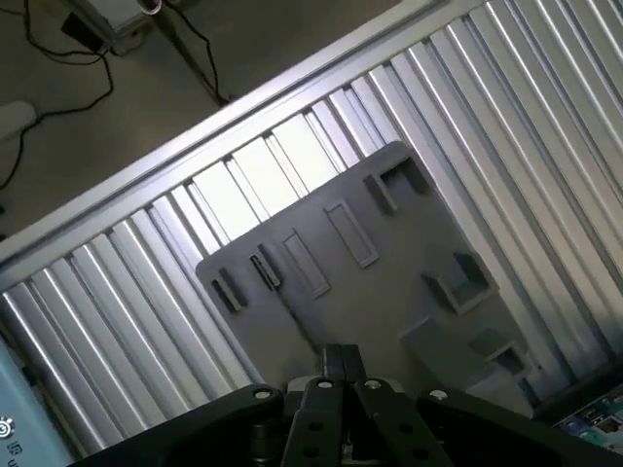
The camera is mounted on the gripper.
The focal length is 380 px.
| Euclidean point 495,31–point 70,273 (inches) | 16.7 |
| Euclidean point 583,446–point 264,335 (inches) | 10.3 |
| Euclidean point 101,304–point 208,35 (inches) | 42.4 |
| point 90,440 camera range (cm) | 32.6 |
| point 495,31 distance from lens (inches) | 13.1 |
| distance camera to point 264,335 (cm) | 32.0 |
